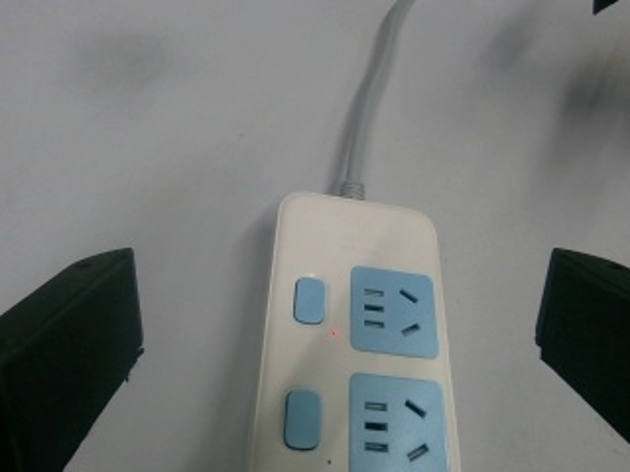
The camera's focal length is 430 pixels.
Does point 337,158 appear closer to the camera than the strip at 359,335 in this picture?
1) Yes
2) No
2) No
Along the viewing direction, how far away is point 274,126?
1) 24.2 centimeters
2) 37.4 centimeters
1) 24.2 centimeters
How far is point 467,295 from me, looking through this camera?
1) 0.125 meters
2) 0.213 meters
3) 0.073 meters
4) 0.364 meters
2) 0.213 meters
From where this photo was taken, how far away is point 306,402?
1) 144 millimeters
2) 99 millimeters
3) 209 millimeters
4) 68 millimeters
1) 144 millimeters
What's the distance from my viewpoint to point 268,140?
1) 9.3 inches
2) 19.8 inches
1) 9.3 inches
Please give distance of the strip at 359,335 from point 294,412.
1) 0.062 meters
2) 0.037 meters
2) 0.037 meters
